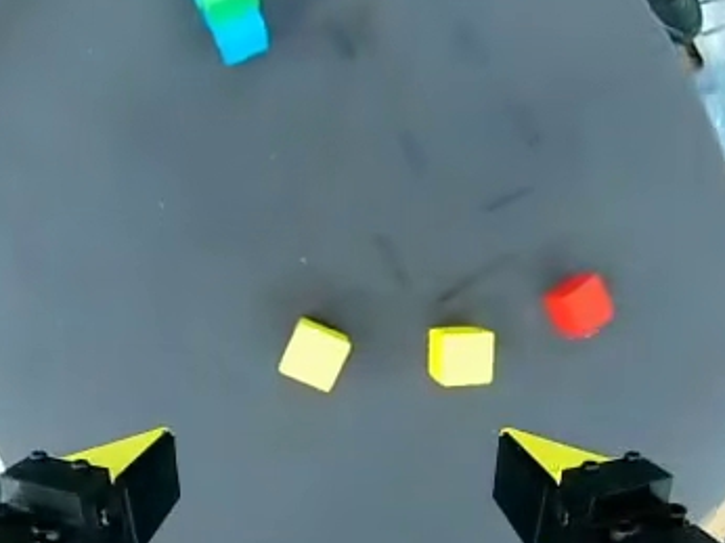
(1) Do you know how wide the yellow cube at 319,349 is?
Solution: 1.2 inches
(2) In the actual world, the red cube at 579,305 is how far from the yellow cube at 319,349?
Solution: 6.3 inches
